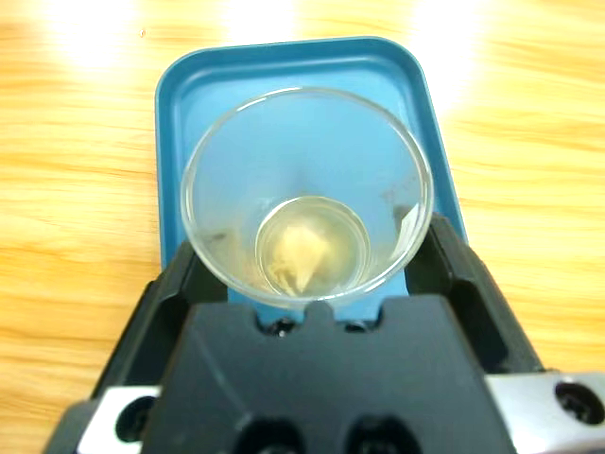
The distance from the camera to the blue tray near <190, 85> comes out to 18.2 cm.
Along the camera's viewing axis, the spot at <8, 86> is 18.1 cm out.
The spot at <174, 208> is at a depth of 16.6 cm.
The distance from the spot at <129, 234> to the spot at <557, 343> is 26.0 cm.
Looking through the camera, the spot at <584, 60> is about 20.9 cm away.
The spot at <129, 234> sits 16.5 cm from the camera.
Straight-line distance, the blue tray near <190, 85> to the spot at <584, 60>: 29.8 cm.
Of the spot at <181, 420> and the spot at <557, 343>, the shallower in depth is the spot at <181, 420>.
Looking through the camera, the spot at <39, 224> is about 16.3 cm away.
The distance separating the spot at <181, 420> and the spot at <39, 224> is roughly 19.0 cm.
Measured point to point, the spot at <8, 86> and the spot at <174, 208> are 15.4 cm apart.
